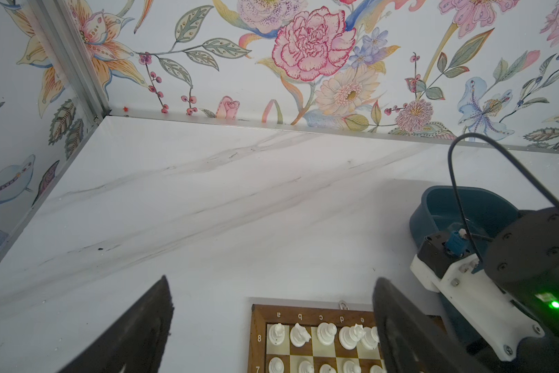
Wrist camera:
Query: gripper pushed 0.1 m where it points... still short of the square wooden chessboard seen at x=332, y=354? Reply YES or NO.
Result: NO
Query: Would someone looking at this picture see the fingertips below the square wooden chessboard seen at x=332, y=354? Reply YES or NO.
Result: NO.
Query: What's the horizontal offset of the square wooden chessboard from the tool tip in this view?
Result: 0.067 m to the right, approximately.
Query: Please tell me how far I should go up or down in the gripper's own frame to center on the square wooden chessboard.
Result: Should be 0.204 m down.
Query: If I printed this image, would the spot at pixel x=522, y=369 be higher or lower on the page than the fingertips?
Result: In the image, the spot at pixel x=522, y=369 appears lower than the fingertips.
